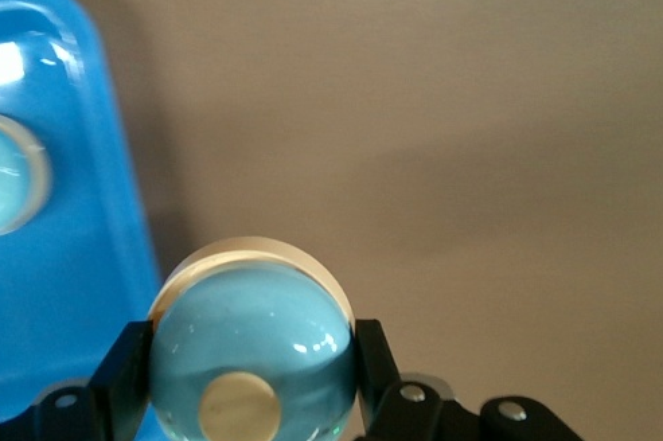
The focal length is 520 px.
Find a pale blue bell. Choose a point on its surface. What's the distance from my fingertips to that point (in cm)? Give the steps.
Where the fingertips would meet: pixel (252, 342), depth: about 16.4 cm
Pale blue bell: pixel (252, 367), depth: about 12.3 cm
Forward = object depth - fingertip depth = 12.3 - 16.4 = -4.1 cm
Right of the fingertips: about 0.3 cm
Down from the fingertips: about -0.9 cm
Total distance = sqrt(forward^2 + right^2 + down^2) = sqrt((-4.1)^2 + 0.3^2 + (-0.9)^2) = 4.2 cm
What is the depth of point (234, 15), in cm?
26.8
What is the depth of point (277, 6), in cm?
26.8
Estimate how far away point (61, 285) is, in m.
0.289
